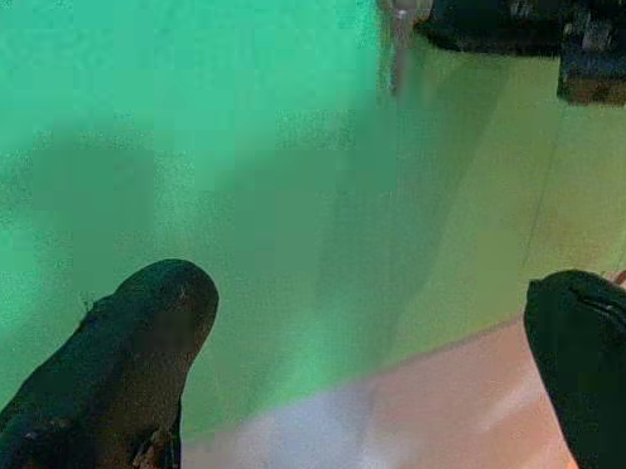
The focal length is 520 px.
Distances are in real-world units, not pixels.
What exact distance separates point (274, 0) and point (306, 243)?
0.126 meters

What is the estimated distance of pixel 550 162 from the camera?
0.333 m

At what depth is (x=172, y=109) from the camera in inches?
8.57

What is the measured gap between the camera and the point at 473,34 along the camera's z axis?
0.704ft

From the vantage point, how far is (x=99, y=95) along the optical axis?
0.203 metres

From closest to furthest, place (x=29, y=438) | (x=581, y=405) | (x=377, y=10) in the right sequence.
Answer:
(x=29, y=438), (x=581, y=405), (x=377, y=10)

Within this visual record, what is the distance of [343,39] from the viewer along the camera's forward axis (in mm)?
233

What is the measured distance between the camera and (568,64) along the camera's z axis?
18.5 cm

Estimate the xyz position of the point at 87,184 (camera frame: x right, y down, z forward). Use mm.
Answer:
(-95, -21, 219)

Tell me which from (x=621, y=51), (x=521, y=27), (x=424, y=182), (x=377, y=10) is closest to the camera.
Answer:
(x=621, y=51)

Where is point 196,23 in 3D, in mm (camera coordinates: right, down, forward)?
(-46, -83, 205)

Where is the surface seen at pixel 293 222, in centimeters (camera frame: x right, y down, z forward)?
(-1.0, -0.6, 27.5)

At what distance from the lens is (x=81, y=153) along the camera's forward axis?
0.211 m

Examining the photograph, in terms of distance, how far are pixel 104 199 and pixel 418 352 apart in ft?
0.870

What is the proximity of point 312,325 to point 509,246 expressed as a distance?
0.507ft

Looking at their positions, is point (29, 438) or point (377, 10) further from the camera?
point (377, 10)

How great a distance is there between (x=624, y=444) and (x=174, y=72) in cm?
19.7

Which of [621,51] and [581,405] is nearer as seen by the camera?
[581,405]

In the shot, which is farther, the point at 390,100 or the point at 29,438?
the point at 390,100

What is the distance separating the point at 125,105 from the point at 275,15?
0.235ft

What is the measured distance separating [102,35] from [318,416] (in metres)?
0.300

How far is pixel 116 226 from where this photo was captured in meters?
0.234

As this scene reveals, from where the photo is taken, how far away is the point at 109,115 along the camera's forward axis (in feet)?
0.683
